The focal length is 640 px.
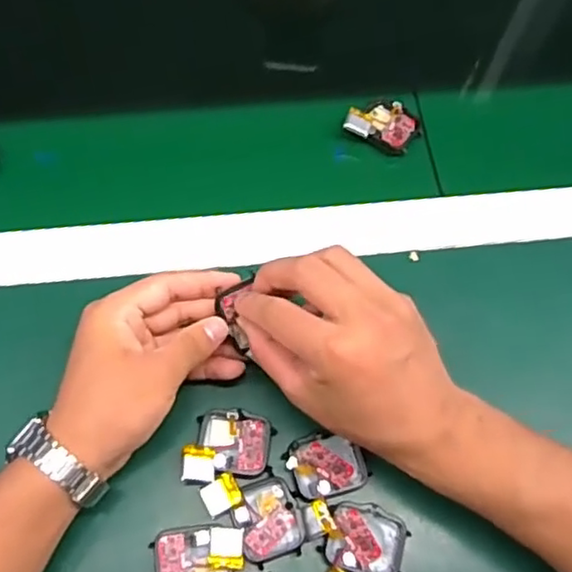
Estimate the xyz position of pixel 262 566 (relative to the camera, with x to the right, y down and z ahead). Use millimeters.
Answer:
(-14, 160, 352)

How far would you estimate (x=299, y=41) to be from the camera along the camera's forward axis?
105.1 centimetres

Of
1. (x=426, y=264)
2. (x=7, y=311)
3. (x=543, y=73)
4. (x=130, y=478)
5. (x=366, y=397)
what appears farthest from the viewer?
(x=543, y=73)

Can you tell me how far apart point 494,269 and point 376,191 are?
0.104 meters

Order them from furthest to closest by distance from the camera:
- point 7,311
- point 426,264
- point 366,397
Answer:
point 426,264 → point 7,311 → point 366,397

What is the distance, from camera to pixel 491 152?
766 mm

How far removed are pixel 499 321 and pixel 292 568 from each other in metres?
0.219

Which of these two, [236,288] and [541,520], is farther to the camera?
[236,288]

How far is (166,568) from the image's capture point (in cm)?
34.3

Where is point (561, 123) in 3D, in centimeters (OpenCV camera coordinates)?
(28.8, -16.9, 69.5)

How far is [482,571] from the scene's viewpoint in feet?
1.211

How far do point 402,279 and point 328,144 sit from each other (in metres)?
0.118

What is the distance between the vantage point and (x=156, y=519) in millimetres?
355

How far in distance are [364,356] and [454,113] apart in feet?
1.847

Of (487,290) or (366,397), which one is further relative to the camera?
(487,290)

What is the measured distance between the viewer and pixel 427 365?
0.336 meters

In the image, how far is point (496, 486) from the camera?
1.069 feet

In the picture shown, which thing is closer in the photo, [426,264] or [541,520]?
[541,520]

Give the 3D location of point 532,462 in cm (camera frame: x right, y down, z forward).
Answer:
(12.7, 9.1, 32.9)

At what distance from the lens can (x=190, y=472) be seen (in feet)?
1.179

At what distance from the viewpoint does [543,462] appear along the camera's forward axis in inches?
12.99

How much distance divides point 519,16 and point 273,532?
30.39 inches

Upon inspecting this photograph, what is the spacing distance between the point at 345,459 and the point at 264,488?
0.170ft
